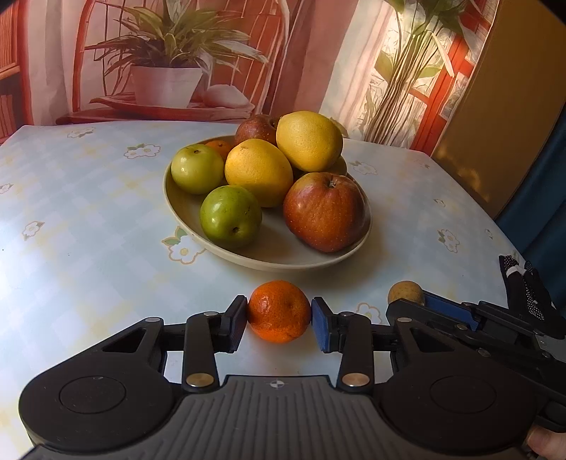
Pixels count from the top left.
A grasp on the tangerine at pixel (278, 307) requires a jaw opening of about 3.5 centimeters.
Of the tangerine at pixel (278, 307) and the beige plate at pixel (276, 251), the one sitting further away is the beige plate.
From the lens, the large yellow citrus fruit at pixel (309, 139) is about 21.0 centimeters away.
